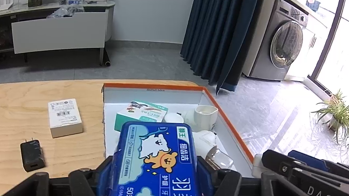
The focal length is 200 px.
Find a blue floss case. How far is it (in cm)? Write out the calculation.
Pixel: (156, 168)
Opposite edges: (109, 172), (196, 170)
Apparent size = sqrt((196 - 109)^2 + (172 - 170)^2) = 87 px
True size: about 5.7 cm
Depth = focal length * true size / apparent size = 200 * 5.7 / 87 = 13.1 cm
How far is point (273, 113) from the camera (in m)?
1.31
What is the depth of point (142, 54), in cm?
168.2
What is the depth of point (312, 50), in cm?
176.5
